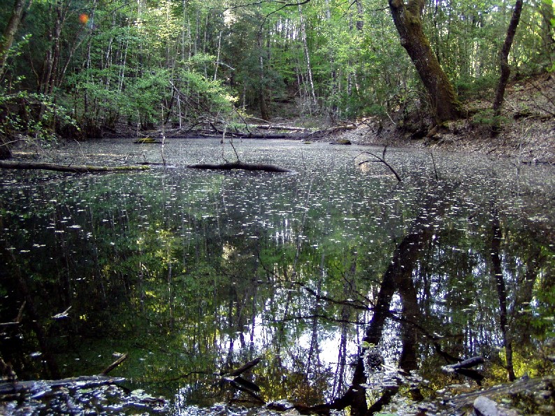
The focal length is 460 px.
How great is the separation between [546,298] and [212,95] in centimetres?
2645

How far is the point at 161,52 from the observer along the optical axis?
34.4 metres

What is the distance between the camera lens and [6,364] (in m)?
2.10

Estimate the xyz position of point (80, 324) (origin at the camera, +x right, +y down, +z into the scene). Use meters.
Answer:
(-1.27, 0.75, 2.93)

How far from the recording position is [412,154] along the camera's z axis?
1599cm

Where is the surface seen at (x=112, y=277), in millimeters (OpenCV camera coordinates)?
(-1404, 588, 3887)

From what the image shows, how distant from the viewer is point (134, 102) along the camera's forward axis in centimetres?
2608

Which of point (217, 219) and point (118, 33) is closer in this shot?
point (217, 219)

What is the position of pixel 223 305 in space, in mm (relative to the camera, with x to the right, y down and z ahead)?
(-389, 697, 3283)

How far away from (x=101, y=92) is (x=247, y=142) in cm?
779

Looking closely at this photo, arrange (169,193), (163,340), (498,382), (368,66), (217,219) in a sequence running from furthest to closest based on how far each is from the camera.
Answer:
1. (368,66)
2. (169,193)
3. (217,219)
4. (163,340)
5. (498,382)

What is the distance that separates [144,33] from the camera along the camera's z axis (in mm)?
26328

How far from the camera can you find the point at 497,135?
15.0 metres

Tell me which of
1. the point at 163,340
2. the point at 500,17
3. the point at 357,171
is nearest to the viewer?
the point at 163,340

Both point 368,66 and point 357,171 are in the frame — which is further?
point 368,66

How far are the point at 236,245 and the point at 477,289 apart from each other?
2.39 metres

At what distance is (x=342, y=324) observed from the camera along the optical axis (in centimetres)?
298

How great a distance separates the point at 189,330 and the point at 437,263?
2.46m

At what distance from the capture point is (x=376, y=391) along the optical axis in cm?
223

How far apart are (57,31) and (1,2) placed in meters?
2.70

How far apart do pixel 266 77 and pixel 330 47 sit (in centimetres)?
1346

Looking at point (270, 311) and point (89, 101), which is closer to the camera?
point (270, 311)

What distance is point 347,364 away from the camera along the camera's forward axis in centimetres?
248
